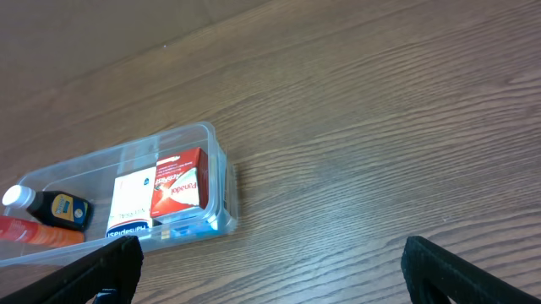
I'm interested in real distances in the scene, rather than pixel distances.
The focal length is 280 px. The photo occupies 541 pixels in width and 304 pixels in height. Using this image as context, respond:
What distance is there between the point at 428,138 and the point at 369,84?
123mm

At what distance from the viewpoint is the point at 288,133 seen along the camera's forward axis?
42.9 cm

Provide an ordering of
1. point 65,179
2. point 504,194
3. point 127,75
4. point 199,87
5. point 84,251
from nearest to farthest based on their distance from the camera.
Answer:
1. point 504,194
2. point 84,251
3. point 65,179
4. point 199,87
5. point 127,75

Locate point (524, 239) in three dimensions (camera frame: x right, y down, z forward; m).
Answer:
(0.266, 0.092, 0.283)

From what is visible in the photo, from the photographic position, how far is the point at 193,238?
36.9cm

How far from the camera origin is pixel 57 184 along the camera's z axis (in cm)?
42.9

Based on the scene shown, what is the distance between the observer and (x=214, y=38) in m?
0.604

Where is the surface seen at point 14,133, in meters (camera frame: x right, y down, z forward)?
(-0.607, -0.043, 0.652)

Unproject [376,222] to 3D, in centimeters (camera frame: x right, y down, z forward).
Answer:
(13.2, 8.7, 33.2)

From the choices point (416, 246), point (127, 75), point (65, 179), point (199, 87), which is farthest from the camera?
point (127, 75)

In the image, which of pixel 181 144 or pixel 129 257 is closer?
pixel 129 257

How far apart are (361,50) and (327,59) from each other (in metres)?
0.058

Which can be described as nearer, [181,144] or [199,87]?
[181,144]

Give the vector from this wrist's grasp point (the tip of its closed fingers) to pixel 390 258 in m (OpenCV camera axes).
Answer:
(0.139, 0.088, 0.214)

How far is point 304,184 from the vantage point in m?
0.381

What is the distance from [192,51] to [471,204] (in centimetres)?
56.9

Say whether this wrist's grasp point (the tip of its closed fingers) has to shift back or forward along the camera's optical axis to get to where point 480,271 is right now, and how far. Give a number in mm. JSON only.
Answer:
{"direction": "back", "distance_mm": 28}

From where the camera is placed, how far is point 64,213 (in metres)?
0.415

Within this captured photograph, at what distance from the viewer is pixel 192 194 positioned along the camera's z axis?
34.0 cm

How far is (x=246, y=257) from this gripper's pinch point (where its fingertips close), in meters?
0.283

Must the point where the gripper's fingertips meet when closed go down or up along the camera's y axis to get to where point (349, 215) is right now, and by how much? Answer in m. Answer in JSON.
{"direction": "down", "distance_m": 0.047}

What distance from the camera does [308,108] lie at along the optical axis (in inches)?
17.39

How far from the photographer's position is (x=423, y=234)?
12.25 inches

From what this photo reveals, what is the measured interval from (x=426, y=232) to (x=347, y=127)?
17.1cm

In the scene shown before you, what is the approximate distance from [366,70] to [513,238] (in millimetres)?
291

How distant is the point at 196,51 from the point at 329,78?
0.310 meters

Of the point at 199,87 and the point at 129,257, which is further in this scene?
the point at 199,87
